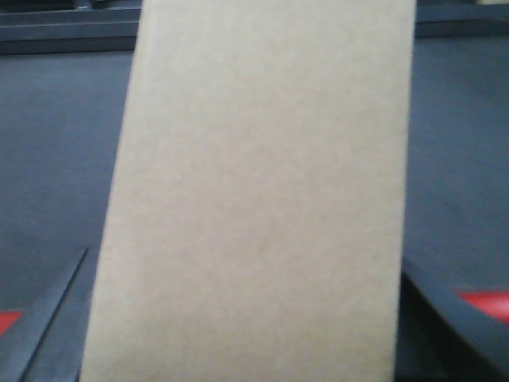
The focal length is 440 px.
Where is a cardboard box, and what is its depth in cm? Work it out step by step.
Pixel: (271, 134)
Edges: (116, 161), (404, 178)
Size in pixels = √((404 - 116)² + (178 - 161)²) = 289 px
Actual size ≈ 5.4 cm
Depth = focal length × actual size / size in pixels = 440 × 5.4 / 289 = 8.2 cm
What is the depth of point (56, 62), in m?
1.12
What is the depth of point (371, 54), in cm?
8.5
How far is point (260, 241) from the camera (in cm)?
8.0
